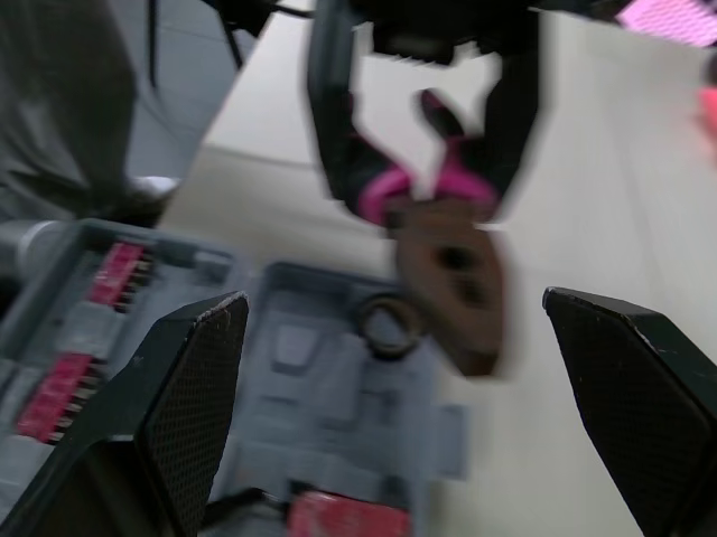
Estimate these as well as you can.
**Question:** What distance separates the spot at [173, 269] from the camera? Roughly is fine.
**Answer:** 297 millimeters

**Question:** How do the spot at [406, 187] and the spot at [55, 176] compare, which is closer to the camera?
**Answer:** the spot at [406, 187]

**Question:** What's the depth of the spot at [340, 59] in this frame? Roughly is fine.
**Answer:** 128 millimeters

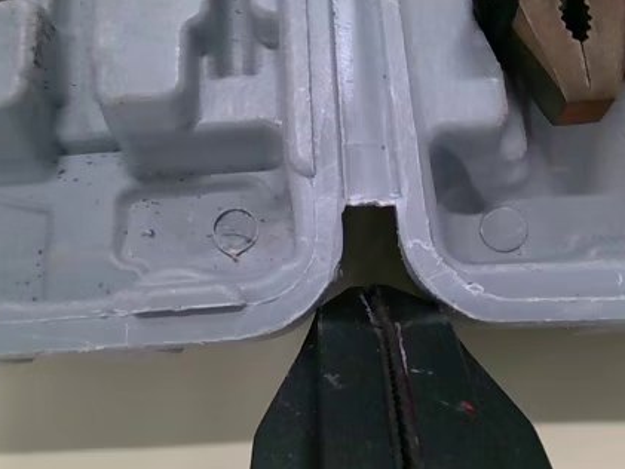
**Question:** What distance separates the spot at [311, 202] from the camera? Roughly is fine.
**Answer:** 84 millimeters

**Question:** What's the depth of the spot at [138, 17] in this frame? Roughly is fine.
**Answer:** 102 millimeters

